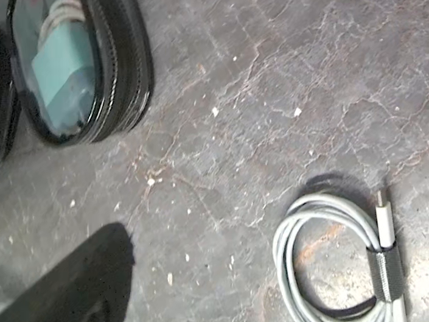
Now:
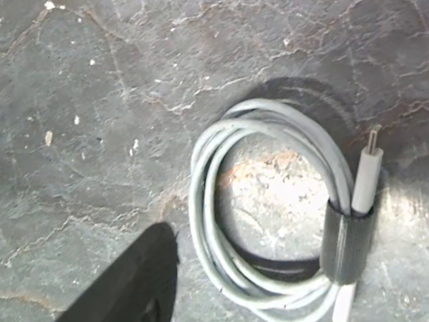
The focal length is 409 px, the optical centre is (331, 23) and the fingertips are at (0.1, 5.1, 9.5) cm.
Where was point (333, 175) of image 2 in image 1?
[363, 229]
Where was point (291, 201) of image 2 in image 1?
[346, 260]
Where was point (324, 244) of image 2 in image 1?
[372, 279]
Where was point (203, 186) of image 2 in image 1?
[285, 271]
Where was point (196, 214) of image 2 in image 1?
[286, 294]
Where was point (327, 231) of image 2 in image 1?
[371, 268]
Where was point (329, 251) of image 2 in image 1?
[376, 282]
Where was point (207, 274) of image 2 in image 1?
out of view
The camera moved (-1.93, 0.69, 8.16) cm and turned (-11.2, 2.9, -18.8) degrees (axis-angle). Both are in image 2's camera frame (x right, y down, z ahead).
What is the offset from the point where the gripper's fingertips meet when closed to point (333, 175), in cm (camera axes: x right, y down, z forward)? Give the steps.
Same point in image 1: (363, 229)
Lens distortion: small, but non-square pixels can throw off triangulation
Depth by eye ≈ 13.3 cm
Right of the camera ≈ 0.1 cm
Down from the camera ≈ 4.6 cm
From the fingertips = (right, down, depth) − fingertips = (0.1, 4.6, 13.3) − (0.1, 5.1, 9.5) = (0.0, -0.5, 3.8) cm
Between the fingers? no
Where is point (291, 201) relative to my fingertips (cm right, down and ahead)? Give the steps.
Same point in image 1: (346, 260)
Lens distortion: small, but non-square pixels can throw off triangulation
Depth by eye ≈ 14.6 cm
Right of the camera ≈ -1.4 cm
Down from the camera ≈ 6.0 cm
From the fingertips = (right, down, depth) − fingertips = (-1.4, 6.0, 14.6) − (0.1, 5.1, 9.5) = (-1.5, 0.9, 5.1) cm
Between the fingers? no
